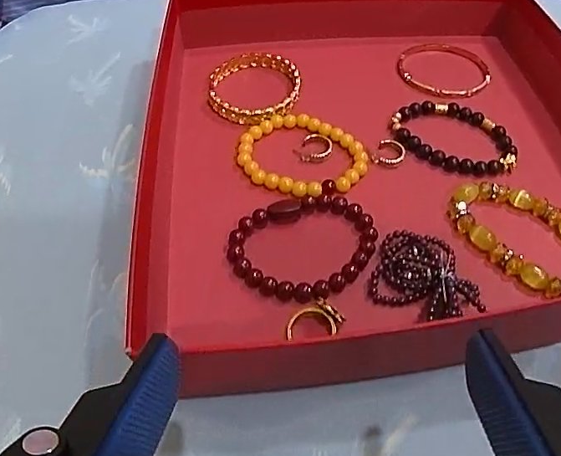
How far into the scene is point <364, 422>, counting from the camera? Roughly is fine.
Looks like 192 mm.
i need the depth for point <90, 192>
Roughly is fine.
Its depth is about 265 mm.
Which one is less deep in the scene, point <505, 74> or point <104, 362>?
Point <104, 362> is nearer.
